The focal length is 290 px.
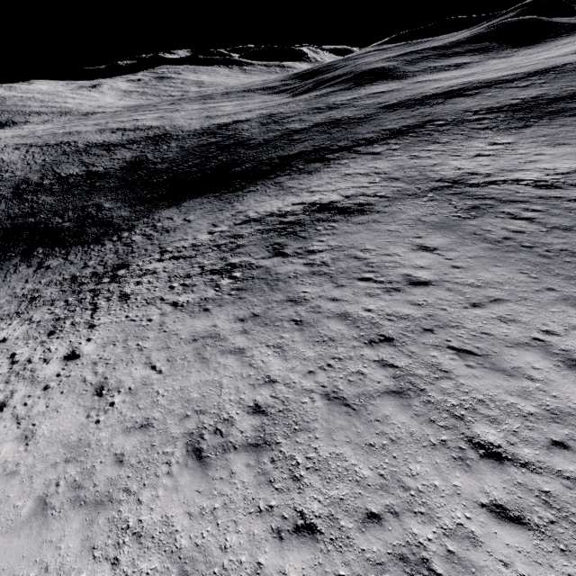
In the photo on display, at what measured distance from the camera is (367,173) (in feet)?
88.1

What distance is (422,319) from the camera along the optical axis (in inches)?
399

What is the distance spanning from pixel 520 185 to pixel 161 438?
22.1 meters

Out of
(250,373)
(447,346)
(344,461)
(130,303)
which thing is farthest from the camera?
(130,303)

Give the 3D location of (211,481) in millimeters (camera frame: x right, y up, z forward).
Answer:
(-1891, -4767, 7078)

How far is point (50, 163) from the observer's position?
6494 cm

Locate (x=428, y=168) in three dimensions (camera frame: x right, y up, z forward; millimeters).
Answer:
(11462, 9705, 23438)

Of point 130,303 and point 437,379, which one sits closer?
point 437,379

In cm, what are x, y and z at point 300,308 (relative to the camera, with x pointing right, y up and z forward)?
(53, -89, 1265)

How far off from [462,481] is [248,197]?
102 feet

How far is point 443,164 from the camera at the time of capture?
23.4m

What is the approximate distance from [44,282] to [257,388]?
3208cm

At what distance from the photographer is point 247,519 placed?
20.3ft

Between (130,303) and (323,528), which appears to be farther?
(130,303)

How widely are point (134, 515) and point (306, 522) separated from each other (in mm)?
4182

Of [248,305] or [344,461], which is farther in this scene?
[248,305]

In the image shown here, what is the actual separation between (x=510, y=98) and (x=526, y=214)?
30.1 metres

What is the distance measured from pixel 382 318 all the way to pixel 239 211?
2254cm

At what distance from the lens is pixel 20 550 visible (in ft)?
22.2

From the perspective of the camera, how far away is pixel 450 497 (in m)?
5.69

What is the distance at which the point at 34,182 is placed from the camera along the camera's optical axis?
188ft

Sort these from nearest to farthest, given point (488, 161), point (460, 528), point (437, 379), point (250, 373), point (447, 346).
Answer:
1. point (460, 528)
2. point (437, 379)
3. point (447, 346)
4. point (250, 373)
5. point (488, 161)

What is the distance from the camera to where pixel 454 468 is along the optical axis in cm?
608
